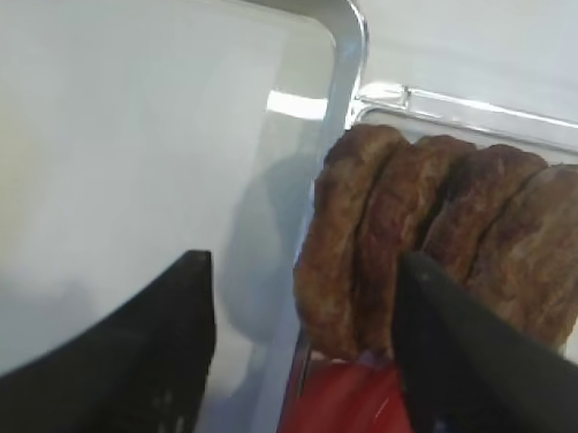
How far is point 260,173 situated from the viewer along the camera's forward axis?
0.850ft

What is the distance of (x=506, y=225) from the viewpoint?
203mm

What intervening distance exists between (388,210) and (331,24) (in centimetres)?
11.3

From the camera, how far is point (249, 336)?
0.258 m

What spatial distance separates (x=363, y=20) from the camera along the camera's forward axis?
0.248 m

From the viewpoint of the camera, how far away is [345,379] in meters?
0.218

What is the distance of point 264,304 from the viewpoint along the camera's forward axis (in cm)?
25.9

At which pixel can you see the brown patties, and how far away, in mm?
[455,230], 195 mm

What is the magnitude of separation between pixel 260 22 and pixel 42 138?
0.368 ft

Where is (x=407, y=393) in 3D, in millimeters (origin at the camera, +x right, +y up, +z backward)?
(23, -34, -113)

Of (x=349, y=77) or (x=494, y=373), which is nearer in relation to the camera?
(x=494, y=373)

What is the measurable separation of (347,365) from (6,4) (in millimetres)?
218

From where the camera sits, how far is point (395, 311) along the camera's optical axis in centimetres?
11.9

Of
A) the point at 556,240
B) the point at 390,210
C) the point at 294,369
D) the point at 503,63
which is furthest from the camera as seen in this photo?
the point at 503,63

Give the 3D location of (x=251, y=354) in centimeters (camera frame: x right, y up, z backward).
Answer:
(-1.7, -6.1, -25.8)

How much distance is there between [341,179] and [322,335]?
2.19 inches

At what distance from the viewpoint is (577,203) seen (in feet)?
0.715

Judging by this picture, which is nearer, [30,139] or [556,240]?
[556,240]
